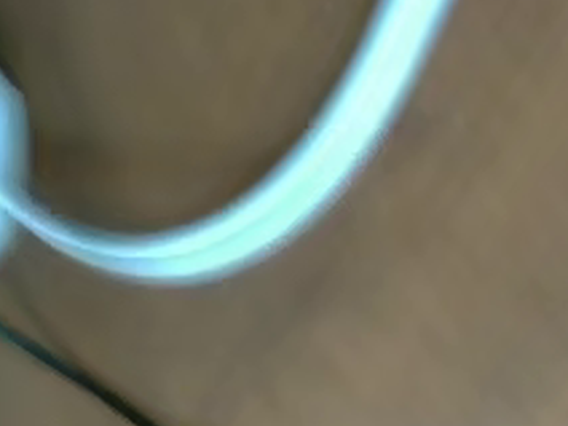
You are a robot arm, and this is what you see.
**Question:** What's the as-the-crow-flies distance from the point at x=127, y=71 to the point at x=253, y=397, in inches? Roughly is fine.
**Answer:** The distance is about 4 in.

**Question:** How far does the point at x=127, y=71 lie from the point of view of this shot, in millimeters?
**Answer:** 260 mm.

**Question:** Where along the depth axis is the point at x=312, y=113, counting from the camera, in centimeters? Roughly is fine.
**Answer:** It's roughly 24 cm from the lens.

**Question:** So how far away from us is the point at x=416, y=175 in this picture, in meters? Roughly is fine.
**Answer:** It's roughly 0.24 m from the lens.

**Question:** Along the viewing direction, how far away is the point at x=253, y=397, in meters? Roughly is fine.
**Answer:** It's about 0.28 m away.

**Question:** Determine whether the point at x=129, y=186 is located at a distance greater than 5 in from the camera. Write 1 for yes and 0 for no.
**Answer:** 1

